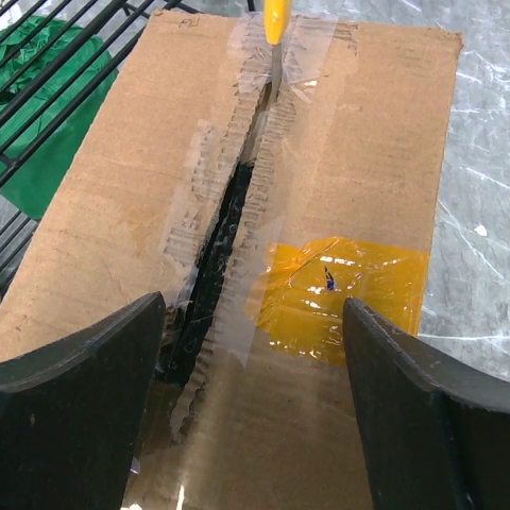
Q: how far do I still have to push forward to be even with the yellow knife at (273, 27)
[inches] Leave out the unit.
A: 3.0
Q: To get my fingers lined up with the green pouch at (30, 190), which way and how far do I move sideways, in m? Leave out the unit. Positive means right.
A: -0.165
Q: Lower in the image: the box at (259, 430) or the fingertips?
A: The box at (259, 430)
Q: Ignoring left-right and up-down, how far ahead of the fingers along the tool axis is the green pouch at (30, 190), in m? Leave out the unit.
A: 0.140
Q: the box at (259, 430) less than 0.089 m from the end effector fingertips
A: Yes
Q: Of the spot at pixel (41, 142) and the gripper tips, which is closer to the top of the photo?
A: The spot at pixel (41, 142)
